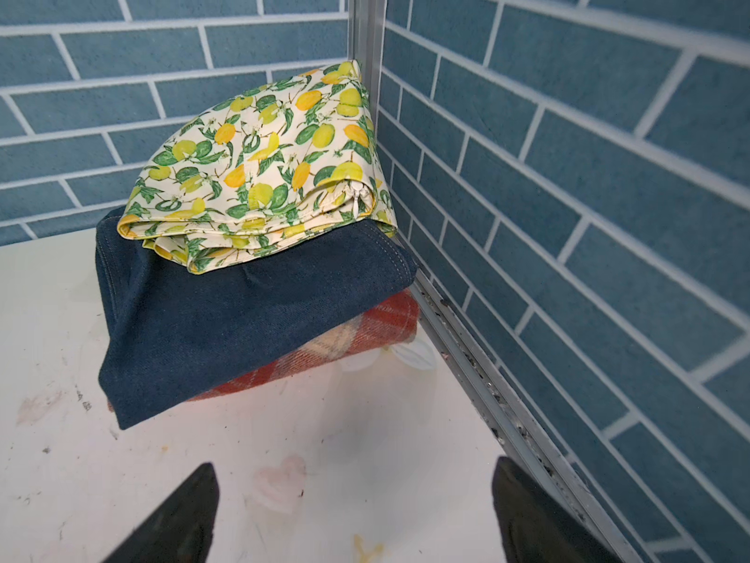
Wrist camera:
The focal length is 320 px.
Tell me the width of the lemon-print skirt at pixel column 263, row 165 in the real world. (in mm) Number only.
205
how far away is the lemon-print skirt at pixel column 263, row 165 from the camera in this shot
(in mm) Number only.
277
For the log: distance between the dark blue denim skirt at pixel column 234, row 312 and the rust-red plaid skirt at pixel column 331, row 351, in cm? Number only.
8.0
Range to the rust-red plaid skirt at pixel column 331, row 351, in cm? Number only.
25.2
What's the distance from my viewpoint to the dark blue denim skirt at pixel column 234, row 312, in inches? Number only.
8.5
